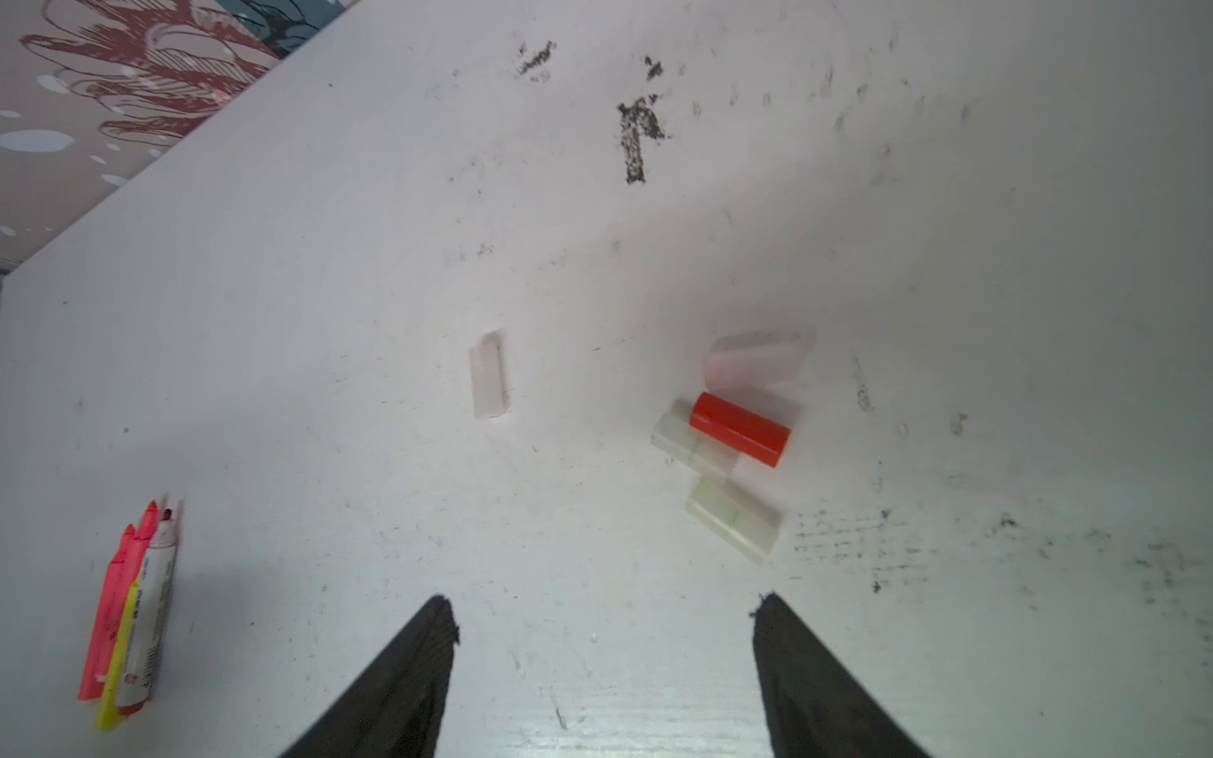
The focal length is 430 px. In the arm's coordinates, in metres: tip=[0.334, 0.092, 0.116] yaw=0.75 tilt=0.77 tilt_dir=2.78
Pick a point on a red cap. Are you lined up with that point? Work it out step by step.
Red cap: pixel (740, 428)
Spot straight below the gripper: (691, 542)
Offset right in the image ≈ 0.025 m
Offset up in the image ≈ 0.045 m
Image right, in the arm's axes = (cos(yaw), sin(yaw)) = (cos(0.75), sin(0.75)) = (0.732, 0.682)
Image up, in the arm's axes = (-sin(yaw), cos(yaw)) = (-0.682, 0.732)
Move = offset right * image right + offset up * image up = 0.025 * (0.732, 0.682) + 0.045 * (-0.682, 0.732) = (-0.012, 0.050) m
Target = tip + move = (0.334, 0.092) + (-0.012, 0.050) = (0.322, 0.142) m
Distance to move = sqrt((-0.012)^2 + 0.050^2) = 0.051 m
Lined up (within 0.02 m)? 0.051 >= 0.02, so no
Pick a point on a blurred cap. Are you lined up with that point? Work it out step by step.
Blurred cap: pixel (755, 357)
Spot straight below the gripper: (691, 542)
Offset right in the image ≈ 0.033 m
Offset up in the image ≈ 0.075 m
Image right, in the arm's axes = (cos(yaw), sin(yaw)) = (cos(0.75), sin(0.75)) = (0.732, 0.682)
Image up, in the arm's axes = (-sin(yaw), cos(yaw)) = (-0.682, 0.732)
Move = offset right * image right + offset up * image up = 0.033 * (0.732, 0.682) + 0.075 * (-0.682, 0.732) = (-0.027, 0.077) m
Target = tip + move = (0.334, 0.092) + (-0.027, 0.077) = (0.307, 0.169) m
Distance to move = sqrt((-0.027)^2 + 0.077^2) = 0.082 m
Lined up (within 0.02 m)? 0.082 >= 0.02, so no
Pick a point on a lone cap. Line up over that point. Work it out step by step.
Lone cap: pixel (488, 384)
Spot straight below the gripper: (691, 542)
Offset right in the image ≈ -0.105 m
Offset up in the image ≈ 0.072 m
Image right, in the arm's axes = (cos(yaw), sin(yaw)) = (cos(0.75), sin(0.75)) = (0.732, 0.682)
Image up, in the arm's axes = (-sin(yaw), cos(yaw)) = (-0.682, 0.732)
Move = offset right * image right + offset up * image up = -0.105 * (0.732, 0.682) + 0.072 * (-0.682, 0.732) = (-0.126, -0.019) m
Target = tip + move = (0.334, 0.092) + (-0.126, -0.019) = (0.208, 0.073) m
Distance to move = sqrt((-0.126)^2 + (-0.019)^2) = 0.127 m
Lined up already (within 0.02 m)? 0.127 >= 0.02, so no
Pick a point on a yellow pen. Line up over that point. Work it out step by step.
Yellow pen: pixel (117, 670)
Spot straight below the gripper: (691, 542)
Offset right in the image ≈ -0.417 m
Offset up in the image ≈ -0.104 m
Image right, in the arm's axes = (cos(yaw), sin(yaw)) = (cos(0.75), sin(0.75)) = (0.732, 0.682)
Image up, in the arm's axes = (-sin(yaw), cos(yaw)) = (-0.682, 0.732)
Move = offset right * image right + offset up * image up = -0.417 * (0.732, 0.682) + (-0.104) * (-0.682, 0.732) = (-0.234, -0.361) m
Target = tip + move = (0.334, 0.092) + (-0.234, -0.361) = (0.100, -0.269) m
Distance to move = sqrt((-0.234)^2 + (-0.361)^2) = 0.430 m
Lined up already (within 0.02 m)? 0.430 >= 0.02, so no
